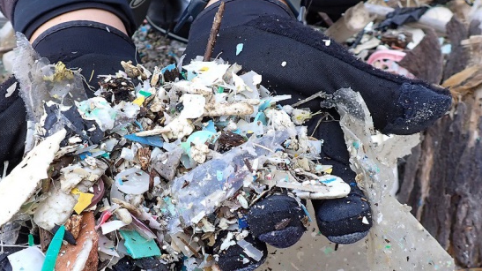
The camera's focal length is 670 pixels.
Q: The torn plastic wrapper at column 218, row 178, length end to end in m? Reply in plain English.
A: around 0.082m
Q: Work out how far the black glove at column 305, row 79 is from the camera's viewpoint. Give it in m. Reply in plain English.
A: About 0.394m.
